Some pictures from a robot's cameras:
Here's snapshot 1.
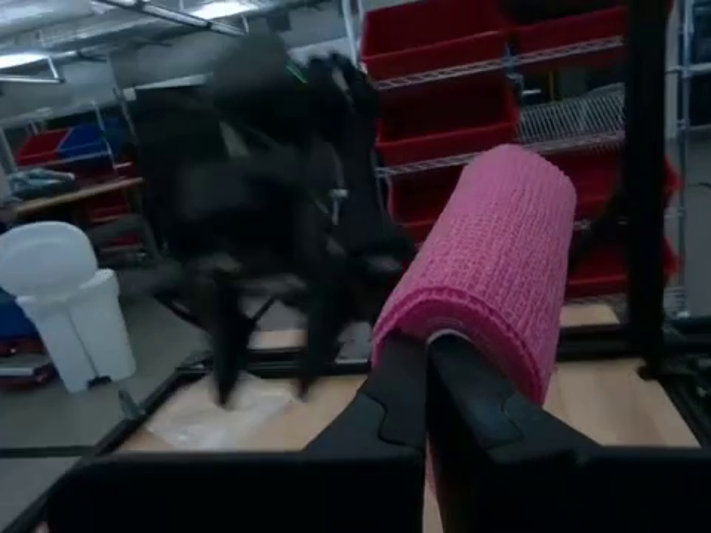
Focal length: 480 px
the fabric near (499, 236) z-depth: 11.7 cm
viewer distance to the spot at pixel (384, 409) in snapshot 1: 6.8 cm
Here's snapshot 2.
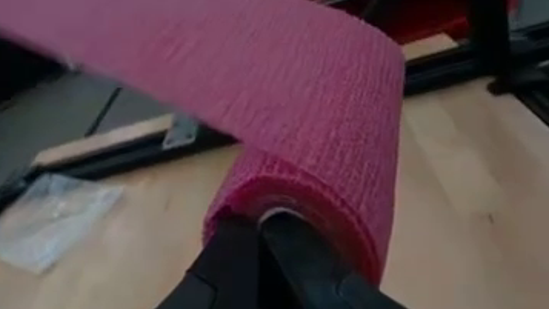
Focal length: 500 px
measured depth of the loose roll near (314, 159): 10.6 cm
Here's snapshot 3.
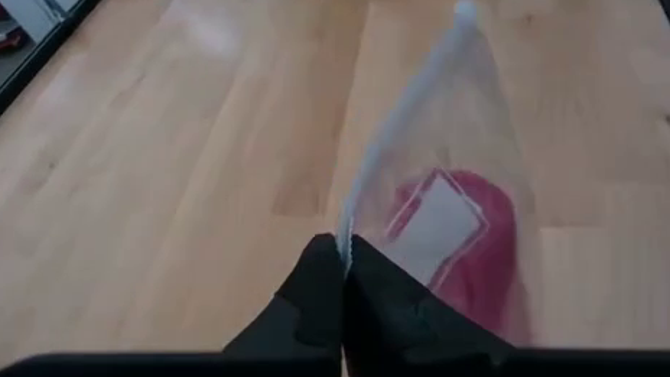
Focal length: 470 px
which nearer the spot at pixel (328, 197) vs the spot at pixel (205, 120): The spot at pixel (328, 197)
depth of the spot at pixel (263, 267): 32.6 cm
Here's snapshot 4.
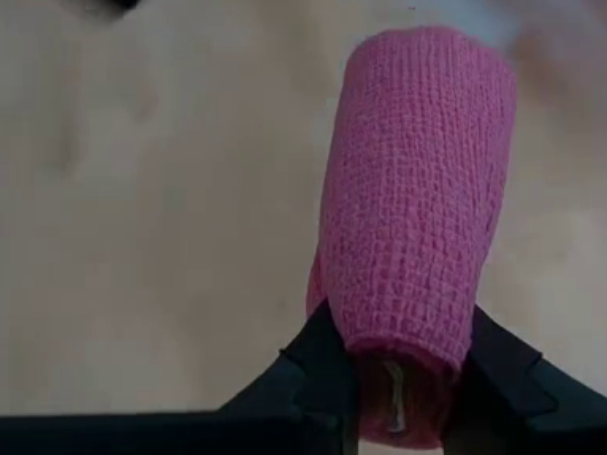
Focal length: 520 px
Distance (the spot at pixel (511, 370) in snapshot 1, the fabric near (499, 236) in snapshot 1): 3.6 cm
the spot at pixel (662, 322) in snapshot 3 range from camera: 25.1 cm
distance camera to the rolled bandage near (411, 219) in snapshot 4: 9.2 cm
